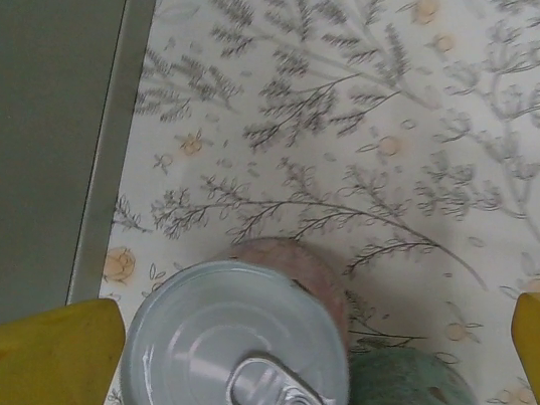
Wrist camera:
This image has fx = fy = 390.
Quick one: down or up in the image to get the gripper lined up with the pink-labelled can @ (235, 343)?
down
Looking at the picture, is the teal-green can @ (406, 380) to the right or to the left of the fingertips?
right
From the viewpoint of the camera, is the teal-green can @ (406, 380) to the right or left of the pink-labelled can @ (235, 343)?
right
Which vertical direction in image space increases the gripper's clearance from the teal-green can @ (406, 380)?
up
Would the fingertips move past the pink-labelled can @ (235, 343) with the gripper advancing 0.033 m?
yes
